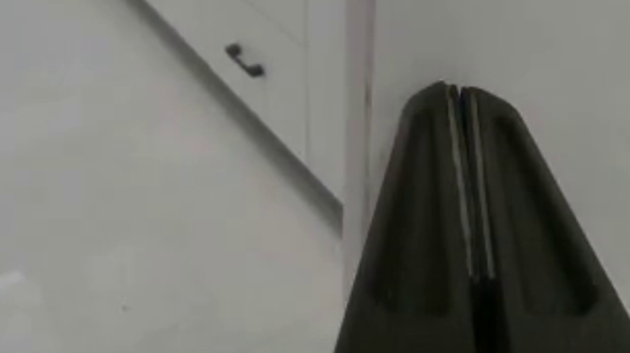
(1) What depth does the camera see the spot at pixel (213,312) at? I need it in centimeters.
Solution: It's 100.4 centimeters away.
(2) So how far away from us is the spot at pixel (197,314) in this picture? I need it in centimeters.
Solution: Estimated at 100.2 centimeters.
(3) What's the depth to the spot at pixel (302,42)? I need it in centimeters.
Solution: 89.1 centimeters, roughly.
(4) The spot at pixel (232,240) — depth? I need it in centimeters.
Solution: Depth: 111.8 centimeters.
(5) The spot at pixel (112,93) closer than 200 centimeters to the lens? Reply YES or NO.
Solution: YES
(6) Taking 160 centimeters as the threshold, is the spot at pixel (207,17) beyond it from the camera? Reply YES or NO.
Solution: NO
